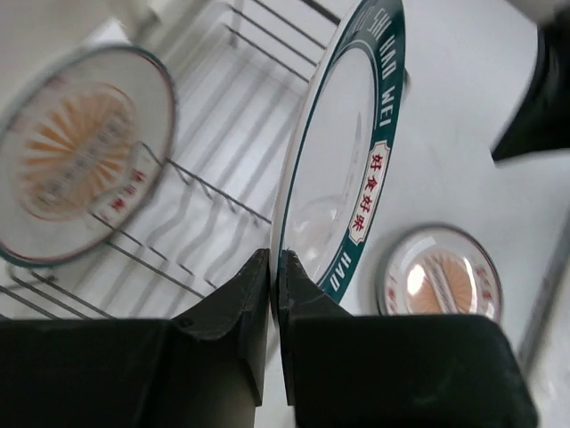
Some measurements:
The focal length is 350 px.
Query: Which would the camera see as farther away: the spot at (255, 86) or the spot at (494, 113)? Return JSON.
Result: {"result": "spot at (494, 113)"}
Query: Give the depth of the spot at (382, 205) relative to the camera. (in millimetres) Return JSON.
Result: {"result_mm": 475}
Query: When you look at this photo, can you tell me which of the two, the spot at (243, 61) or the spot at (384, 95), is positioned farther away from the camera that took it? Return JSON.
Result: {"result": "spot at (243, 61)"}
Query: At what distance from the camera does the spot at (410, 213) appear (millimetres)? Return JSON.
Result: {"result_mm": 485}
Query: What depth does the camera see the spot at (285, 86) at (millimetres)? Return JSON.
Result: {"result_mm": 466}
